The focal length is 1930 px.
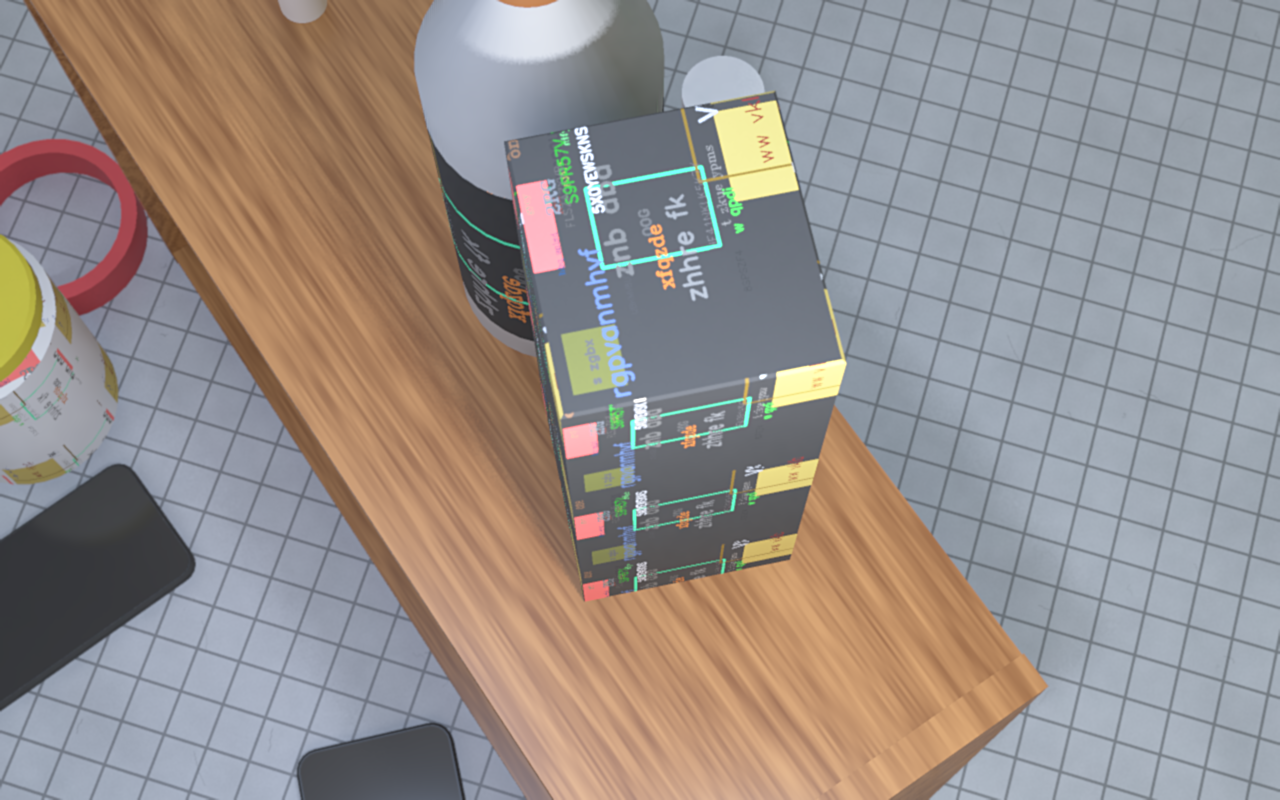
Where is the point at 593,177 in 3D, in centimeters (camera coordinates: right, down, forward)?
(-1.1, -5.4, 47.3)

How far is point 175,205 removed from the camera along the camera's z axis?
0.678m

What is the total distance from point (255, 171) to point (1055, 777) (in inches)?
19.06

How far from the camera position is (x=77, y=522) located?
95.2 centimetres

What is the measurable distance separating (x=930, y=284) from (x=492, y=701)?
1.498 ft

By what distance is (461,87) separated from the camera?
1.673ft

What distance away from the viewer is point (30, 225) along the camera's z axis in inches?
39.89

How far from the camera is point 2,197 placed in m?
1.014

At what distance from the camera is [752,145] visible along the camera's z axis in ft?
1.560

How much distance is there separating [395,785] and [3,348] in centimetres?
26.9

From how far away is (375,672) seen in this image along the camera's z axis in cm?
93.5

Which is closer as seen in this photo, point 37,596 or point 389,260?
point 389,260

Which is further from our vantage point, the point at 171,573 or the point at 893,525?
the point at 171,573

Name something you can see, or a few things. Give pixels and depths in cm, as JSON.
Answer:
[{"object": "box", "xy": [676, 338], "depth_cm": 45.9}]

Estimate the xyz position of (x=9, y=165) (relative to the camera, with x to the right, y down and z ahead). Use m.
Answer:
(-0.326, -0.121, 0.998)

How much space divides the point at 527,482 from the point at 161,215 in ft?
1.273

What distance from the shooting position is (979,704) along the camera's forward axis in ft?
2.031

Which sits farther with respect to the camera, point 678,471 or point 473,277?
point 473,277
